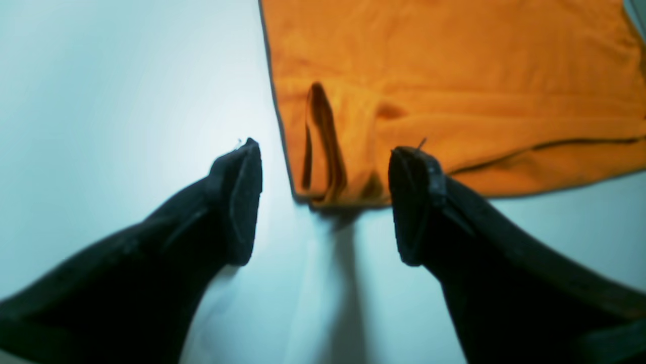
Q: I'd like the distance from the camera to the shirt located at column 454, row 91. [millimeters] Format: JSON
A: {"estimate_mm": 209}
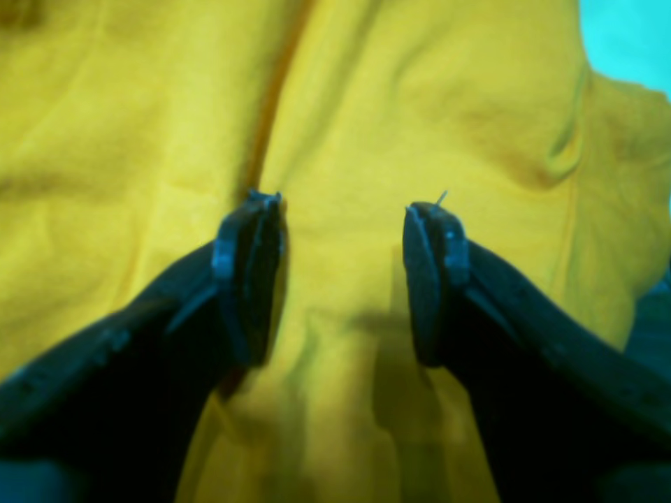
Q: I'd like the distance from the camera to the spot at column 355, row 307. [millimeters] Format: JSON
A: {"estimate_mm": 119}
